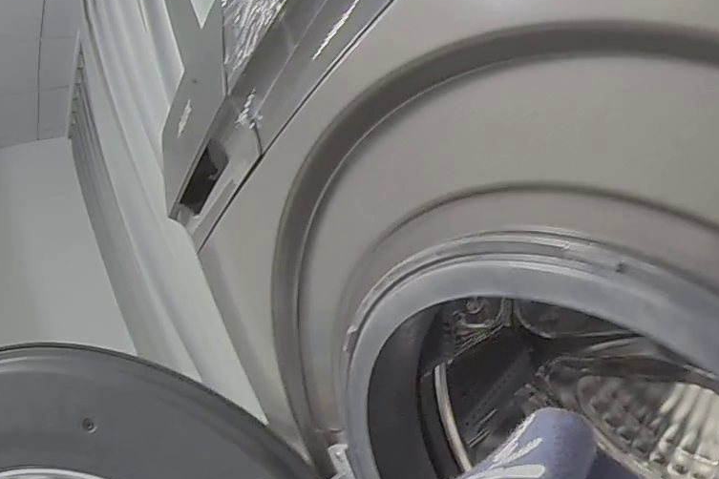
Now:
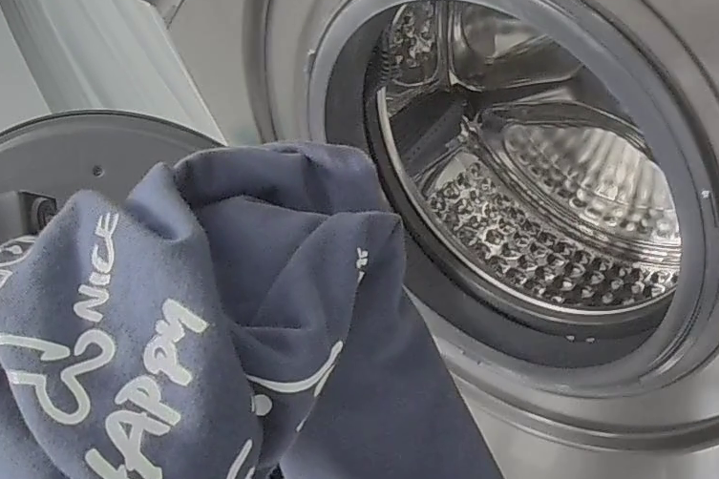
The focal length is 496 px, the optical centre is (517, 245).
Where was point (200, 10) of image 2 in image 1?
[226, 250]
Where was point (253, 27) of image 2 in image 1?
[285, 282]
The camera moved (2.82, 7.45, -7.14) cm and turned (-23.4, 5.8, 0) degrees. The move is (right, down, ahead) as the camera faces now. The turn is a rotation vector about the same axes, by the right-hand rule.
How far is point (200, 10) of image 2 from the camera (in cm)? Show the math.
In image 1: (226, 250)
Lens distortion: too large to triangulate
Depth ≈ 34.4 cm
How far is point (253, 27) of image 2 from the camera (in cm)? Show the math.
In image 1: (285, 282)
Lens distortion: too large to triangulate
Depth ≈ 32.9 cm
